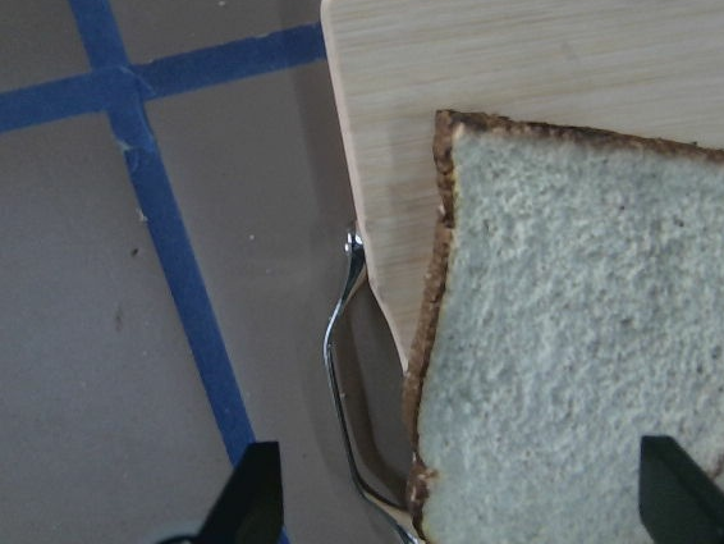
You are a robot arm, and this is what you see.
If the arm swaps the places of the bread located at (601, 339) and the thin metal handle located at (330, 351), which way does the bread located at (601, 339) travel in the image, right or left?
left
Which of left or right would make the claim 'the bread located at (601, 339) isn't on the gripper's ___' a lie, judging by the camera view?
right
